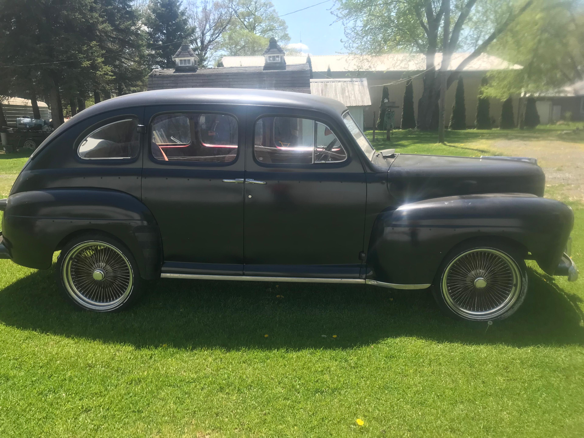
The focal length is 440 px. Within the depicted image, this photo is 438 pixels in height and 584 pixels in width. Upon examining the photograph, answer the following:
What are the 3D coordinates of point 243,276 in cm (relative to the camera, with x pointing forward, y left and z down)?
(403, 44, 53)

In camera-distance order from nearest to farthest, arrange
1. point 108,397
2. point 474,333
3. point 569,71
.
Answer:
point 108,397 < point 474,333 < point 569,71

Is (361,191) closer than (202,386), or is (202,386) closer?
(202,386)

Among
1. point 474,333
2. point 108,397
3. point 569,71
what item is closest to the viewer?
point 108,397

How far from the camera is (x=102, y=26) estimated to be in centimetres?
2741

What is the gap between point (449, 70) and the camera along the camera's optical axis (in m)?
30.2

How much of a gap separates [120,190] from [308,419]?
256cm

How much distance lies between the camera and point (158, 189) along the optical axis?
3.95 metres

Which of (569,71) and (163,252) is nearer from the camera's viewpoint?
(163,252)

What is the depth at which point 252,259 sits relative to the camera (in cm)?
405

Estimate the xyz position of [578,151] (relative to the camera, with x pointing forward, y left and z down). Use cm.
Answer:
(1636, -1069, -251)

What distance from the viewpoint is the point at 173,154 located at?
4375mm

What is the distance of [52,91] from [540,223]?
26.7m

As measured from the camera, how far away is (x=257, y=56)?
38719 millimetres

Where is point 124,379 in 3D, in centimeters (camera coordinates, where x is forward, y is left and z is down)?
(319, 122, 117)

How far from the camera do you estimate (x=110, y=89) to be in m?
28.4

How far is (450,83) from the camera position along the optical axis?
27.6 metres

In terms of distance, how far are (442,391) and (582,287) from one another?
2.53 meters

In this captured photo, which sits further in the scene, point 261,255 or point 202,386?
point 261,255

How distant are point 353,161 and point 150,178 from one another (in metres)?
1.82

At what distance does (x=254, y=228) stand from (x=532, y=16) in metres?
27.0

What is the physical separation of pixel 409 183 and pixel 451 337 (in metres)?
1.37

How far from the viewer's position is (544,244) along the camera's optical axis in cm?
375
